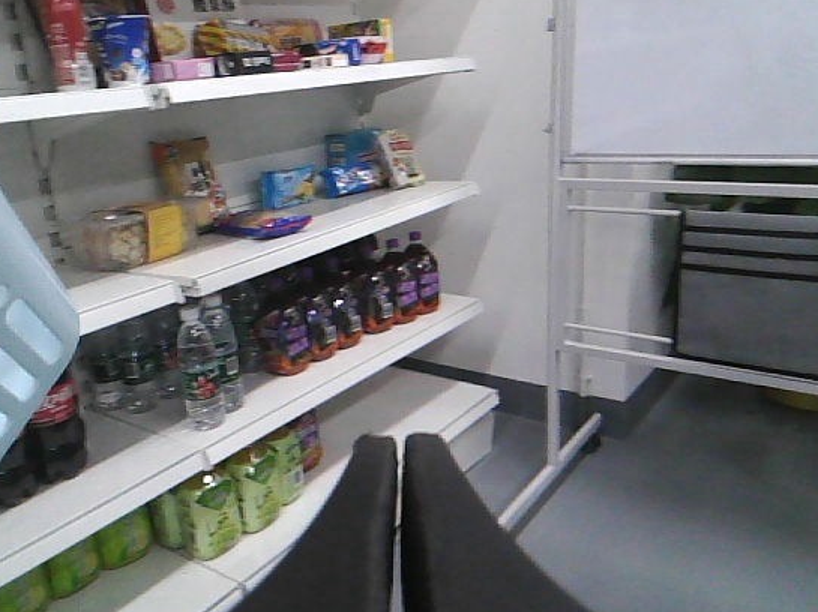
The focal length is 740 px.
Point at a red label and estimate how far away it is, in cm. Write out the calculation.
Pixel: (59, 405)
Endpoints: (44, 424), (74, 388)
Span in pixels = sqrt((74 - 44)^2 + (424 - 388)^2) = 47 px
Actual span: about 7.0 cm
Distance = focal length * actual span / span in pixels = 740 * 7.0 / 47 = 110.2 cm
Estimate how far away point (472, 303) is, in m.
1.852
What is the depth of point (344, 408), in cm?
188.4
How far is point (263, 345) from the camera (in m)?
1.495
